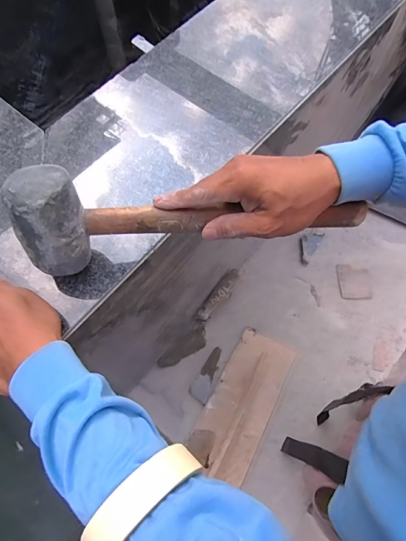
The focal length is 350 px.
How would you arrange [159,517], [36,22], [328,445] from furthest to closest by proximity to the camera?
1. [36,22]
2. [328,445]
3. [159,517]

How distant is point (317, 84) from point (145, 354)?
1.917ft

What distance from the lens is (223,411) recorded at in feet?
2.35

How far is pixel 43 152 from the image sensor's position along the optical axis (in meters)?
0.44

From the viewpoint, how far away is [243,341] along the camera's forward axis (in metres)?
0.78

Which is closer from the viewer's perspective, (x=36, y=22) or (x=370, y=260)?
(x=370, y=260)

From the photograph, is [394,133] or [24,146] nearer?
[394,133]

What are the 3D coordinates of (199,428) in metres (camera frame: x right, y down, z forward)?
(-0.006, 0.325, 0.710)

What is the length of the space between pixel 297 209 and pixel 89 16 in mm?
1789

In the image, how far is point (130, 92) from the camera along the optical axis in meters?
0.48

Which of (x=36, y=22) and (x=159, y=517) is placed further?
(x=36, y=22)

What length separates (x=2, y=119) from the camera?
460 mm

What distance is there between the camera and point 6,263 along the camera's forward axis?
14.82 inches

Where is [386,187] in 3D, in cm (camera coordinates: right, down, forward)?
(15.9, -7.2, 31.2)

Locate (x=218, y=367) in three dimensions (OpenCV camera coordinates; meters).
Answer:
(0.035, 0.217, 0.774)

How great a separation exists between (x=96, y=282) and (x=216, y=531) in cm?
24.7

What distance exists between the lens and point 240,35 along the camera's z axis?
528 mm

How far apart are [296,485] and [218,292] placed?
410 mm

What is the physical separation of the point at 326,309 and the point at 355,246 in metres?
0.18

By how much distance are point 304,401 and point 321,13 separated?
70.1 cm

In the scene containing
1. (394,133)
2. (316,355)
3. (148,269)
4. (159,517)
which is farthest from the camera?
(316,355)

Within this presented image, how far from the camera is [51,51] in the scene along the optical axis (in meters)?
1.64

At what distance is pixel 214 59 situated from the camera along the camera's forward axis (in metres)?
0.51
